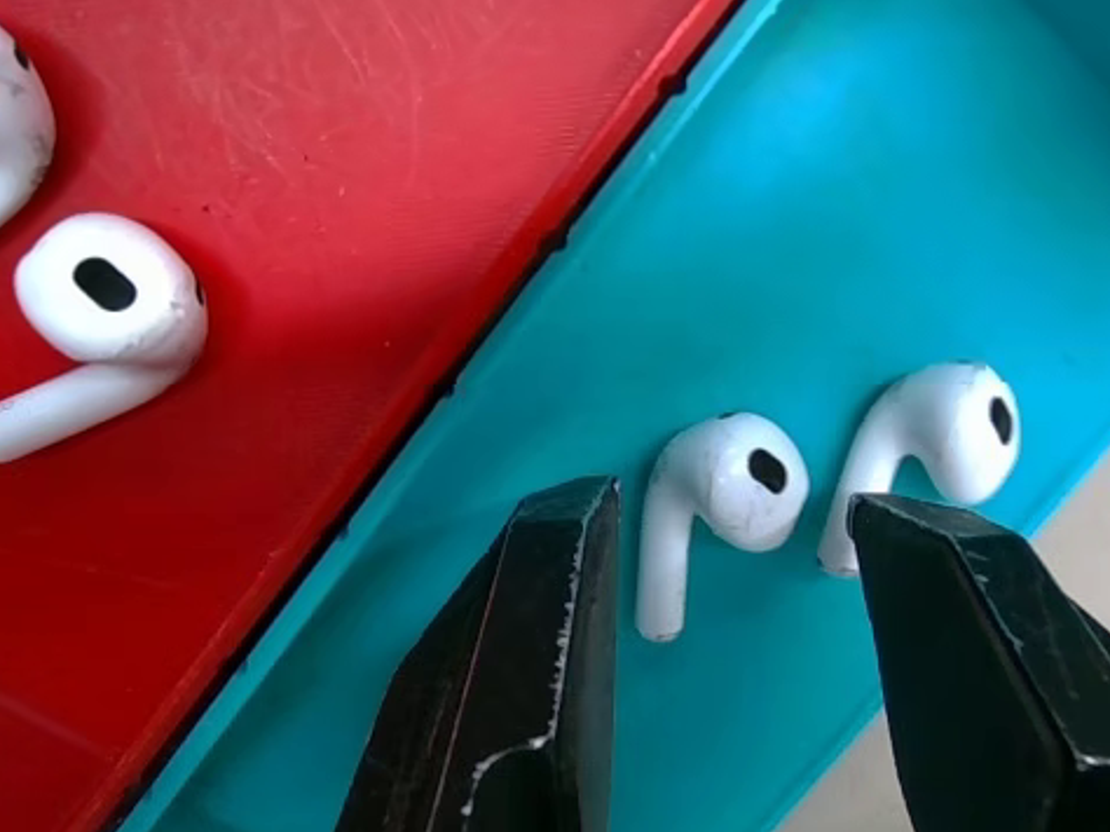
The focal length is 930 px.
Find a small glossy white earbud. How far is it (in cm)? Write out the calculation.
Location: (106, 289)
Edges: (70, 435), (134, 224)
Size in pixels = √((134 − 70)² + (435 − 224)²) = 220 px
Physical size ≈ 2.7 cm
Distance = focal length × physical size ÷ size in pixels = 930 × 2.7 ÷ 220 = 11.4 cm
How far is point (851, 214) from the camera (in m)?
0.133
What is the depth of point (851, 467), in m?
0.136
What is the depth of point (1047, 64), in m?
0.134
